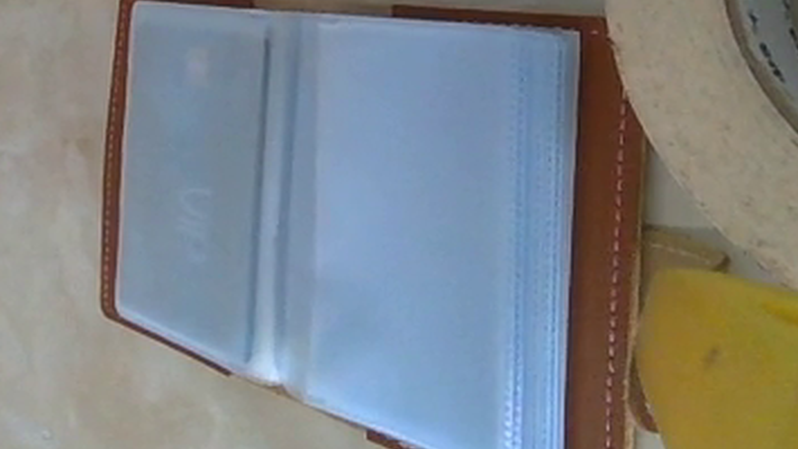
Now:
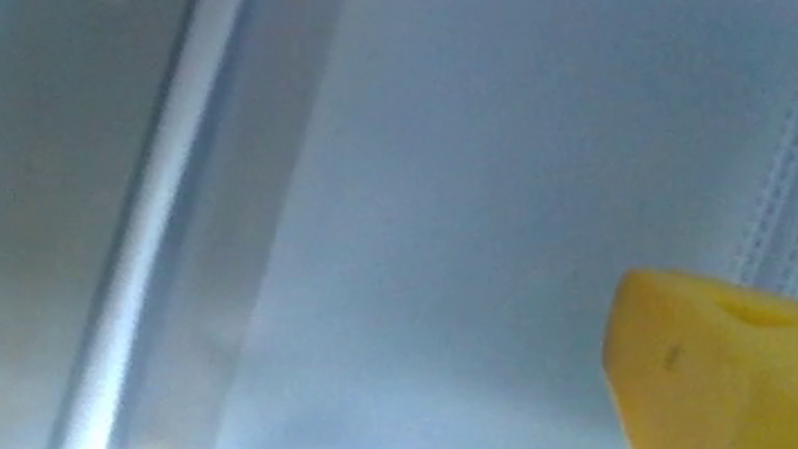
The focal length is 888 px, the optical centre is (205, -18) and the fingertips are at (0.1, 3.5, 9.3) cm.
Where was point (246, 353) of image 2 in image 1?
[318, 279]
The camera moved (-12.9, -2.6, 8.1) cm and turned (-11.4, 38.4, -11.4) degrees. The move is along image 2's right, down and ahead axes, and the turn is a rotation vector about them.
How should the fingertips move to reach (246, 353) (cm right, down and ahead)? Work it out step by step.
In image 1: (318, 279)
Lens distortion: small
Corrected for the turn = (318, 279) rotated by (11.4, -38.4, 11.4) degrees = (-375, 73)
Parallax in x = -375 - 246 = -621 px
Pixels from centre = -375 - 205 = -580 px
Depth = (focal length * move right - pixels from centre * move ahead) / parallax = (888 * (-12.9) - (-580) * 8.1) / (-621) = (-11455.2 - (-4698)) / (-621) = -6757.2 / (-621) = 10.9 cm
Right of the camera = (x - centre x) * depth / focal length = (246 - 205) * 10.9 / 888 = 0.5 cm
Down from the camera = (y - centre y) * depth / focal length = (353 - (-18)) * 10.9 / 888 = 4.6 cm
From the fingertips = (right, down, depth) - fingertips = (0.5, 4.6, 10.9) - (0.1, 3.5, 9.3) = (0.4, 1.1, 1.6) cm
Between the fingers? maybe
